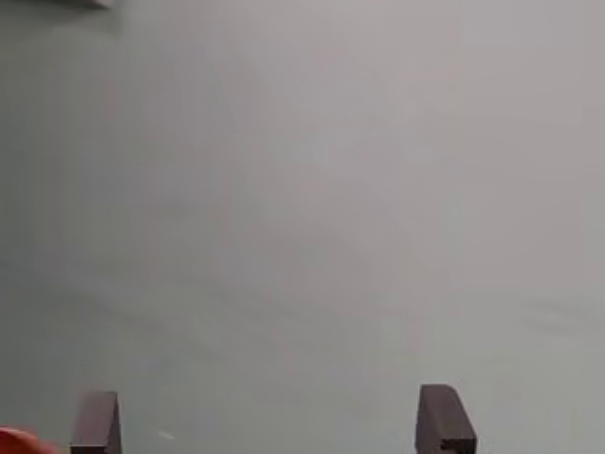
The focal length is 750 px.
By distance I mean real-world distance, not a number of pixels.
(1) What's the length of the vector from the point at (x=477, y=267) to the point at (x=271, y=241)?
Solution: 20.0 cm
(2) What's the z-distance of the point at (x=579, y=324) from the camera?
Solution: 71.3 cm
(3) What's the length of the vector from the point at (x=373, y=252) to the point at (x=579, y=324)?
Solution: 19.2 cm
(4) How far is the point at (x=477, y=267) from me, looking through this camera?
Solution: 72.9 cm
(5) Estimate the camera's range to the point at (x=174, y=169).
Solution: 78.5 cm
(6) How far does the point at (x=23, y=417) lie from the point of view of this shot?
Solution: 82.5 cm
